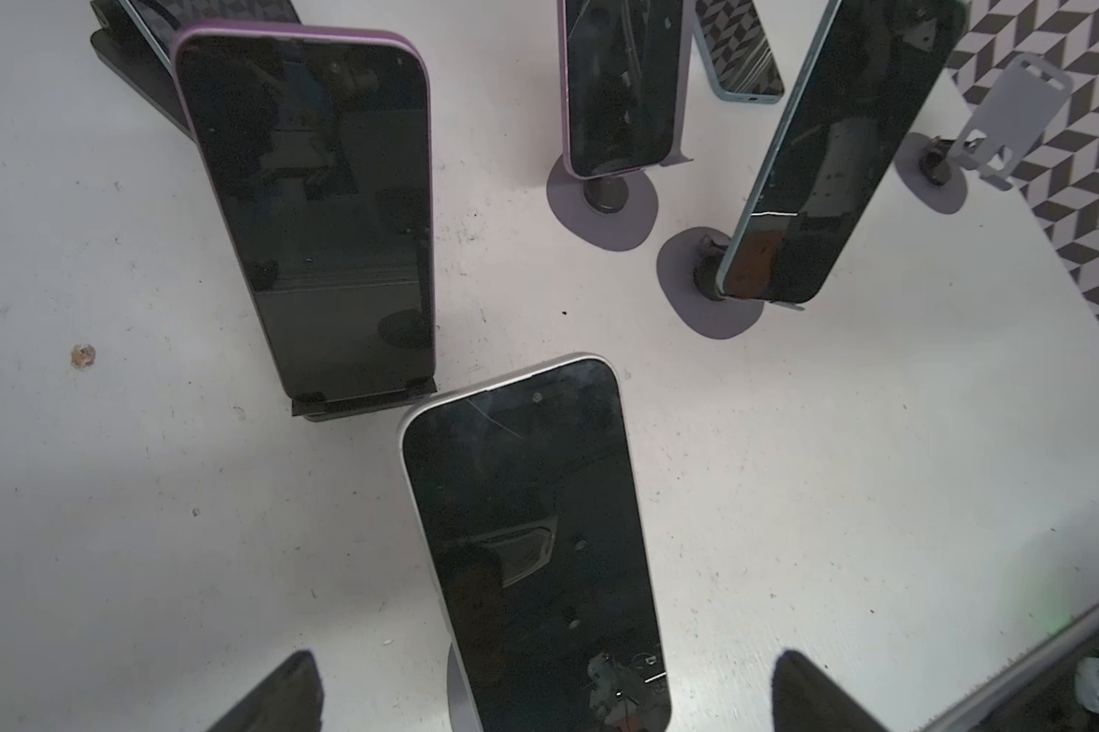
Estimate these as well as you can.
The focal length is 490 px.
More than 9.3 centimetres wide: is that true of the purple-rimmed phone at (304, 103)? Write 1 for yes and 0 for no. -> 0
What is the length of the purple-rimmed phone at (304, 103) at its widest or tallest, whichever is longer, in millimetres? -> 165 millimetres
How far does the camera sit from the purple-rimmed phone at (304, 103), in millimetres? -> 152 millimetres
